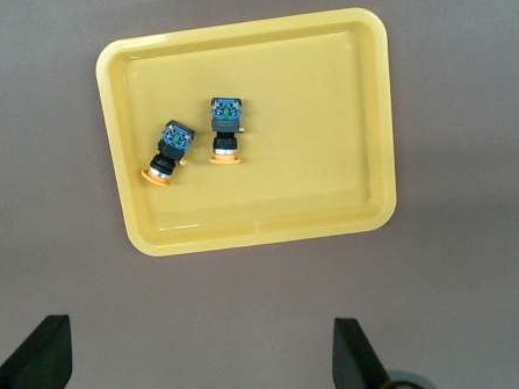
The in-plane displacement between the gripper axis and the yellow tray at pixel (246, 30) amounts to 2.5 cm right and 17.1 cm up.
Depth-wise, along the approach, the yellow tray lies in front of the fingers by 36.8 cm.
